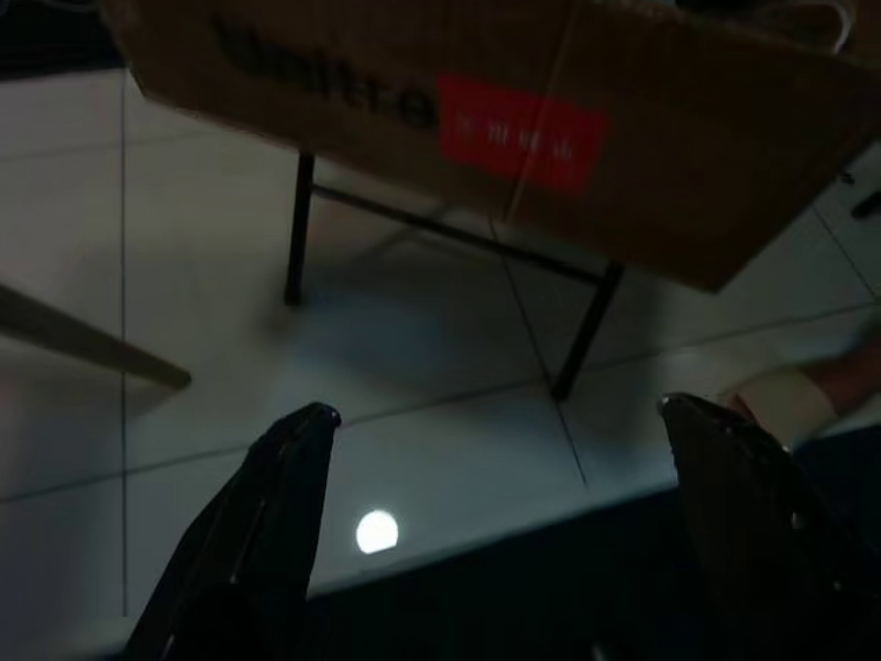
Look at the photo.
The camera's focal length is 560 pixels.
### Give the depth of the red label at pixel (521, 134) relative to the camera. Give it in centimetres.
34.9 centimetres from the camera.

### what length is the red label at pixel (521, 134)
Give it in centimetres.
I'd put the red label at pixel (521, 134) at 10.2 centimetres.

